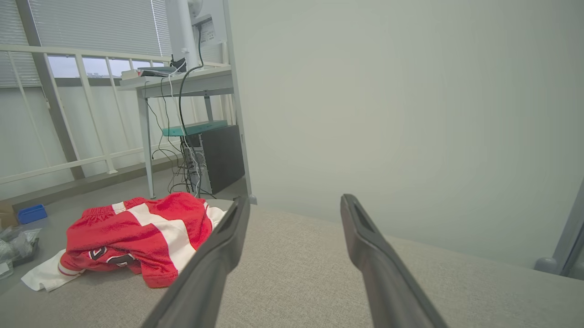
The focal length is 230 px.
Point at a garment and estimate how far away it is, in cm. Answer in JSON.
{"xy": [140, 233], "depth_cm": 34.1}
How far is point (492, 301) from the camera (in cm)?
26.3
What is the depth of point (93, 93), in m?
1.89
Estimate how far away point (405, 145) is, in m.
0.60
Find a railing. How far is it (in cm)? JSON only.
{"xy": [114, 55], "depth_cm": 195.4}
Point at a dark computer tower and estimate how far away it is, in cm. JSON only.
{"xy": [216, 144], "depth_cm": 159.8}
